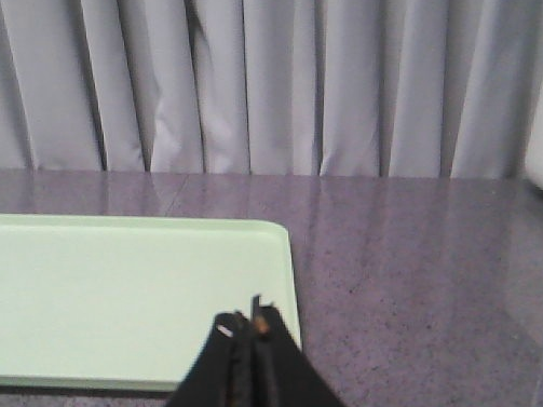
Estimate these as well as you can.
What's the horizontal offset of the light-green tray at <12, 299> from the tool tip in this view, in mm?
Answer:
It's 180 millimeters to the left.
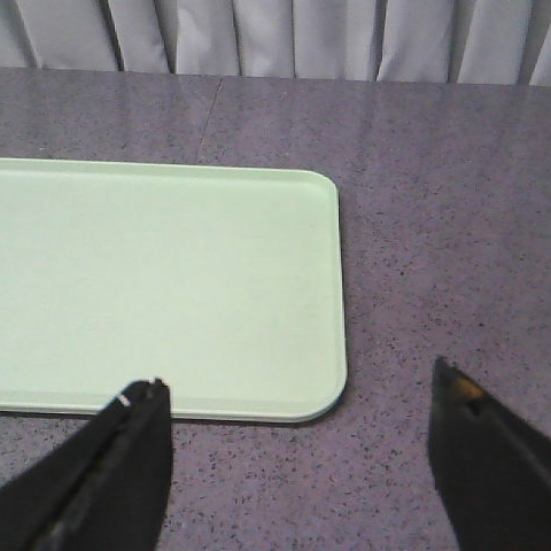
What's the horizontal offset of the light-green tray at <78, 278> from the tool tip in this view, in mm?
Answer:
It's 157 millimeters to the left.
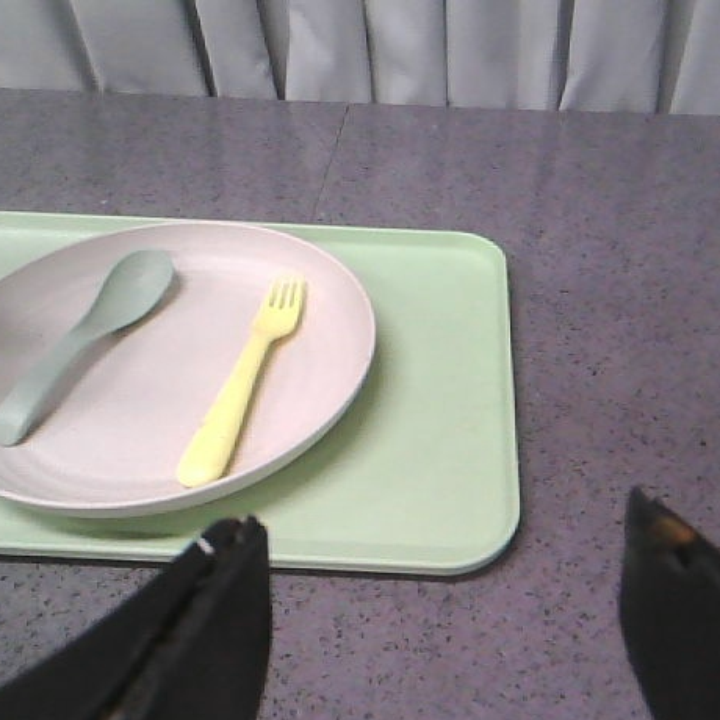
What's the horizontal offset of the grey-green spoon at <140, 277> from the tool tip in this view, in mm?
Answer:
It's 181 millimeters to the left.
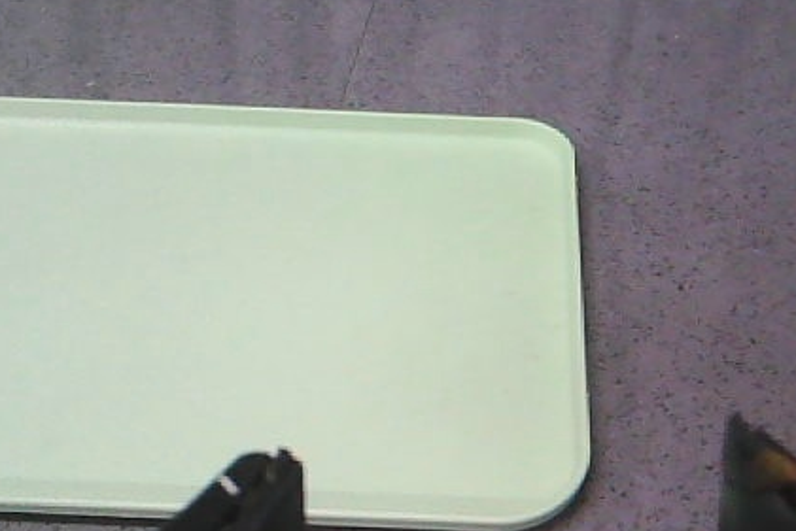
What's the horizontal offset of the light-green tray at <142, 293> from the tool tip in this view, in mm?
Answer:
It's 160 millimeters to the left.
